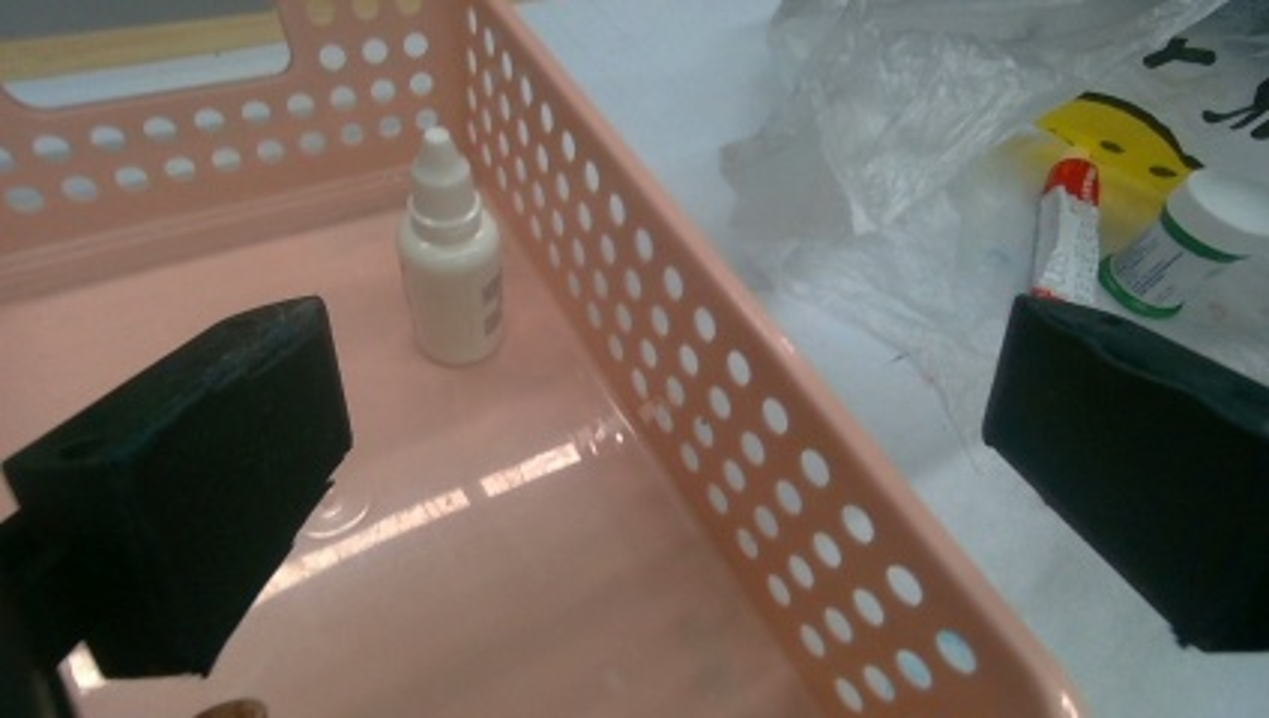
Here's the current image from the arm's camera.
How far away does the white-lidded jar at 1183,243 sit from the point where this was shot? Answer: Roughly 26.9 centimetres from the viewpoint.
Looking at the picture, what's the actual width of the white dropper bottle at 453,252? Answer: Close to 2.9 centimetres.
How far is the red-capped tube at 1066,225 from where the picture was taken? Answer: Looks like 30.2 centimetres.
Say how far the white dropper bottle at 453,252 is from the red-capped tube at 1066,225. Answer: Somewhere around 28.1 centimetres.
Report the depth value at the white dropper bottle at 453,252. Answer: Looks like 18.8 centimetres.
